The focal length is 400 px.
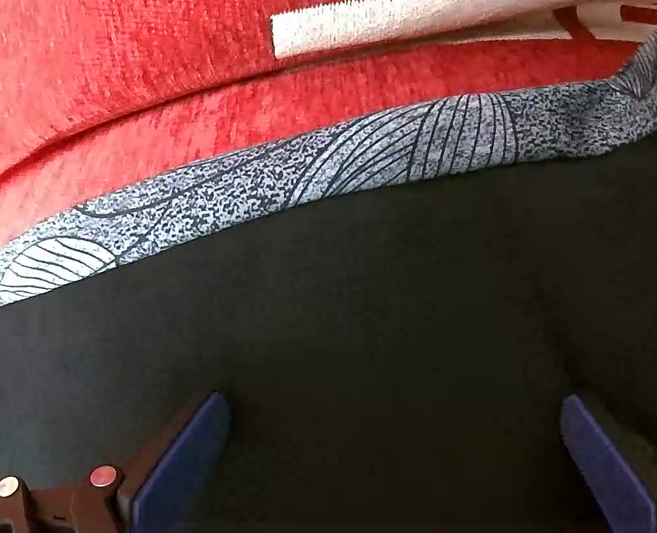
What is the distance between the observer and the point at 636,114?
12.6 centimetres

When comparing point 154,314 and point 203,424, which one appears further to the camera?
point 154,314

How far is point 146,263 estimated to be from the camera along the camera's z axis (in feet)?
0.47

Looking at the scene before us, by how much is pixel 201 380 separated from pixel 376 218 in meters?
0.08

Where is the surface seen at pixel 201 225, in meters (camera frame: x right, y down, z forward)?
(-0.048, -0.015, 0.144)

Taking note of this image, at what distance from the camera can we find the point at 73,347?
0.444ft

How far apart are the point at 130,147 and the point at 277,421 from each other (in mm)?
151

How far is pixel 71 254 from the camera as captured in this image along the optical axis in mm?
149

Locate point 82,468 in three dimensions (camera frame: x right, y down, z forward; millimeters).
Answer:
(-95, 72, 112)

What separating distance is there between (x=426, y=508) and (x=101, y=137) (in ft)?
0.74

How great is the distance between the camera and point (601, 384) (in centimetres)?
9.5

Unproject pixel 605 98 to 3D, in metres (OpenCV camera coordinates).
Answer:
(0.116, -0.076, 0.129)

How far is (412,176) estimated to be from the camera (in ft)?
0.45

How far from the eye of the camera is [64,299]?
147 mm

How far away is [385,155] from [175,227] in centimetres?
8.3

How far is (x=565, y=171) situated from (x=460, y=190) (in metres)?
0.04

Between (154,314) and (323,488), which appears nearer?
(323,488)

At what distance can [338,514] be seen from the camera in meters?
0.10

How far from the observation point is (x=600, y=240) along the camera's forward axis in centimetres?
11.3

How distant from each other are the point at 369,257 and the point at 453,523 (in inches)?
3.31

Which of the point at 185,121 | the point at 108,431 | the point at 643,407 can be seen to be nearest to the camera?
the point at 643,407

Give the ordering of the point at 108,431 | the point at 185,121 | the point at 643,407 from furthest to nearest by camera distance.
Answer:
1. the point at 185,121
2. the point at 108,431
3. the point at 643,407
